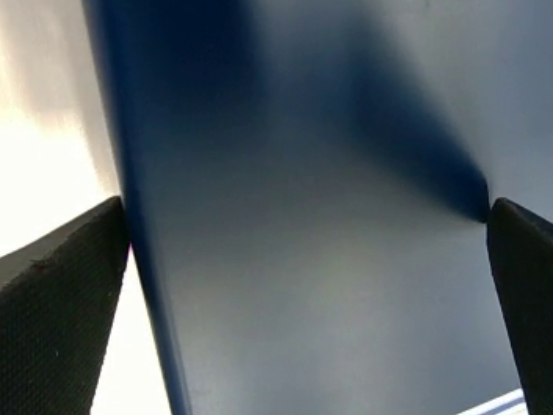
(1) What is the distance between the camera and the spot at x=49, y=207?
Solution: 0.185 m
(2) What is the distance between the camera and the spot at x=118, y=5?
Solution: 0.093 m
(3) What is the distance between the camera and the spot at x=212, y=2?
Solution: 0.096 m
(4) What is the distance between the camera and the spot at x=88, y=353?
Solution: 0.131 m
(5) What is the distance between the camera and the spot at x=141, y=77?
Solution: 0.102 m
